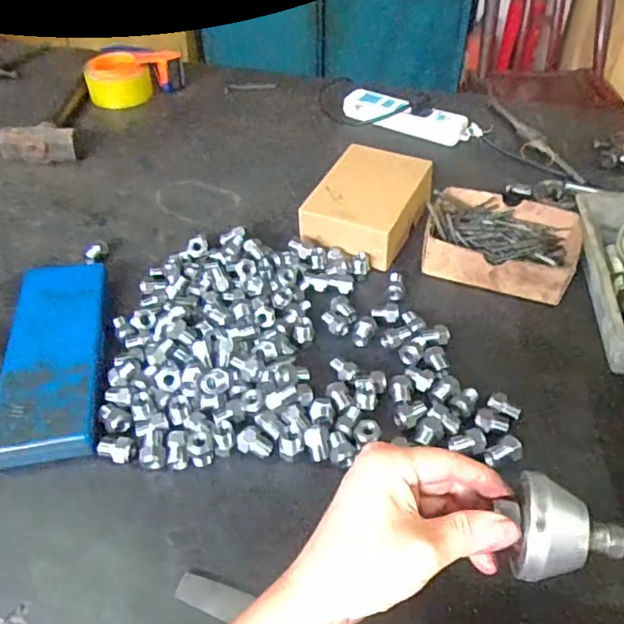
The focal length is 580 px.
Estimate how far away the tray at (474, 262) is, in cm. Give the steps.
Edges: (425, 224), (578, 262)
Real size: about 19.1 cm
Size in the image = sqrt((578 - 425)^2 + (262 - 224)^2) = 158 px
Distance = focal length * real size / size in the image = 580 * 19.1 / 158 = 70.1 cm
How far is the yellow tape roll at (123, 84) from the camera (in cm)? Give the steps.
Edges: (85, 81), (152, 81)
Real size: about 12.0 cm
Size in the image = 152 - 85 = 67 px
Distance = focal length * real size / size in the image = 580 * 12.0 / 67 = 103.9 cm
